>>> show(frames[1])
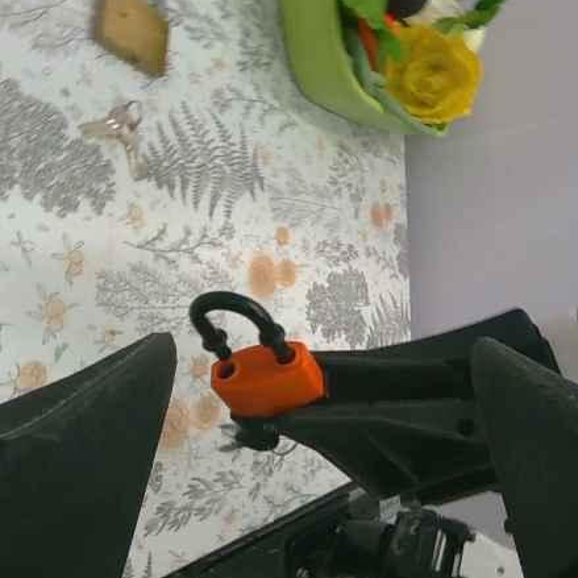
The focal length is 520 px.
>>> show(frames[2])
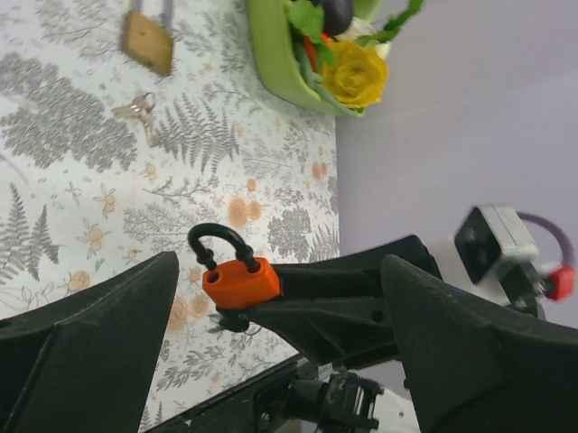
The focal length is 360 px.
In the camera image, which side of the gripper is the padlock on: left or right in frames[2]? Left
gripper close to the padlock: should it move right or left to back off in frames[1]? Right
